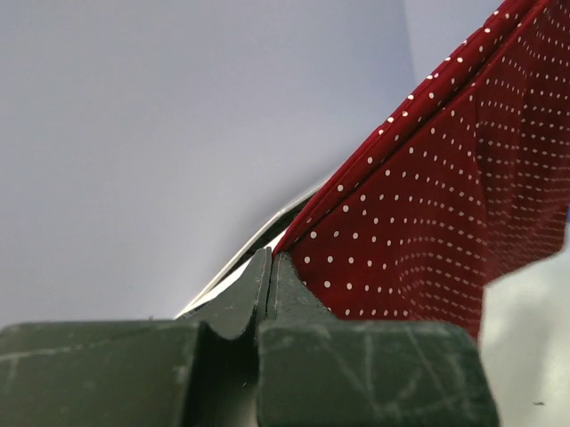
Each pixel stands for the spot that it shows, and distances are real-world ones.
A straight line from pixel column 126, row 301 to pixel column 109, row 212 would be 9 inches long.
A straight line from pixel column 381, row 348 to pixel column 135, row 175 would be 30 inches long.
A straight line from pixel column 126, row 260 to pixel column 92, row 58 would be 16 inches long.
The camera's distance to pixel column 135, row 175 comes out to 28 inches.
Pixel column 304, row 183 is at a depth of 39 inches.
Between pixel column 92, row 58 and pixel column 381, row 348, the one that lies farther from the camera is pixel column 92, row 58.
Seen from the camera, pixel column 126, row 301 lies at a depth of 31 inches.
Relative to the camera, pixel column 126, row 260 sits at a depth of 30 inches.
